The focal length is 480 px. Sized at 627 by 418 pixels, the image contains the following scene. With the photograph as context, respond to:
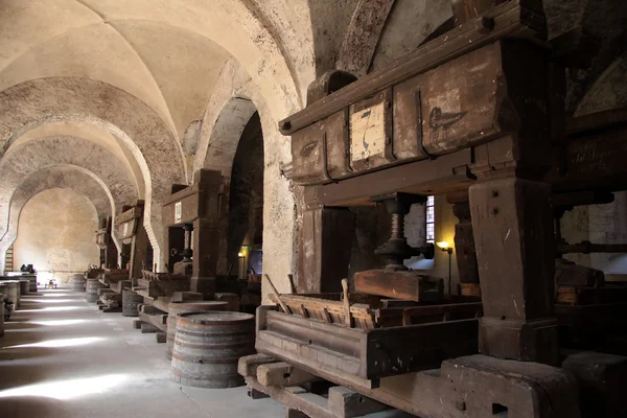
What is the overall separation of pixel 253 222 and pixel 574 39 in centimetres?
1289

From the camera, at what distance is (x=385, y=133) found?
10.9ft

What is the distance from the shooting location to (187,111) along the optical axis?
11.0 meters

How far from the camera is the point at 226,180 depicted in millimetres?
9453

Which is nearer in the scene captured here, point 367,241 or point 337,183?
point 337,183

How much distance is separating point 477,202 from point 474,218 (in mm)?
99

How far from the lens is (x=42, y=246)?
25.9m

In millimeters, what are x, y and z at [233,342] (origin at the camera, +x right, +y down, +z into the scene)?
(-849, 1414, 5094)

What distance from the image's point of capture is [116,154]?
17.3 metres

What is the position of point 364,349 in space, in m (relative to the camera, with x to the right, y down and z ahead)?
(0.26, 0.73, 2.50)

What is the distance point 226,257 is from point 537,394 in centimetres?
980

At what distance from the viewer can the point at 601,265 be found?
8.42m

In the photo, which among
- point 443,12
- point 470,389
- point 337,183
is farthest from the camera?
point 443,12

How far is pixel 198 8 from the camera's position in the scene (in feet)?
23.7

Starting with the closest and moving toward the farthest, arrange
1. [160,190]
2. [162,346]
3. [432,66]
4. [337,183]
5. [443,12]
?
[432,66], [337,183], [443,12], [162,346], [160,190]

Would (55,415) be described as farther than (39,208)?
No

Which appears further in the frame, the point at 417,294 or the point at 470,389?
the point at 417,294

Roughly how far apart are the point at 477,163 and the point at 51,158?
18.9 metres

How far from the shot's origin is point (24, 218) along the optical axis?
2570 centimetres

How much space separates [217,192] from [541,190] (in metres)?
6.27

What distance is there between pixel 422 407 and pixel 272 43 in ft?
15.5

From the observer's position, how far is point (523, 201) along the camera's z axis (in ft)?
8.57

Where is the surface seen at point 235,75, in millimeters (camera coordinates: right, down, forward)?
(-1482, -2536, 9133)
